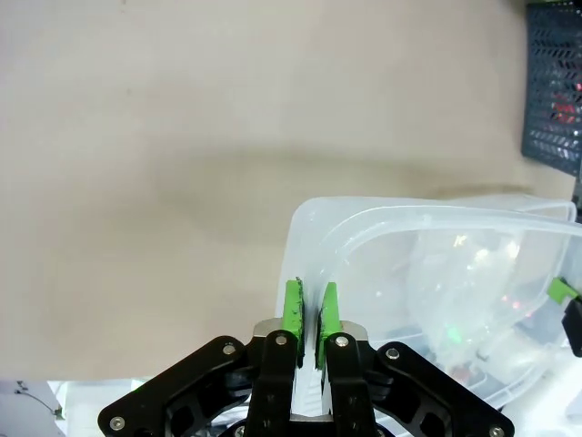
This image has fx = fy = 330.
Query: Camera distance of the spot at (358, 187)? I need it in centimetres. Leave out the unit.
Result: 37.3
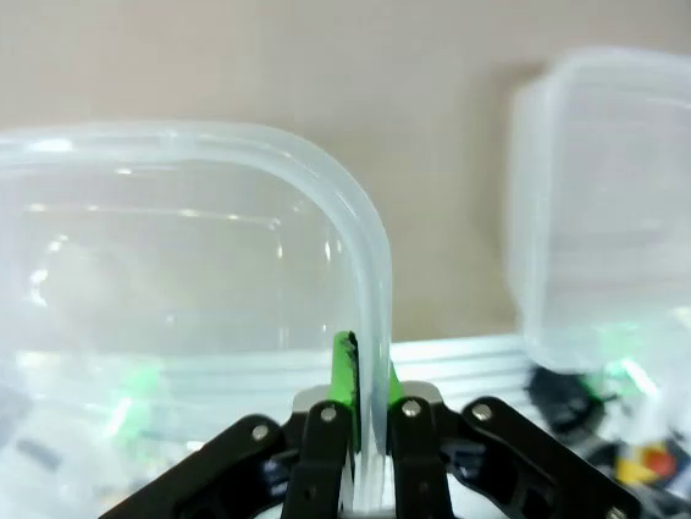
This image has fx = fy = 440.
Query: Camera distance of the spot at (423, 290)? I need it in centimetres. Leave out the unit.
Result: 34.8
